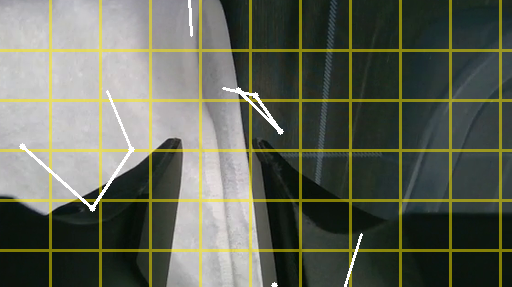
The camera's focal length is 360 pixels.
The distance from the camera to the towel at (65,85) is 18.3cm.
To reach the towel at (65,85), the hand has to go left.
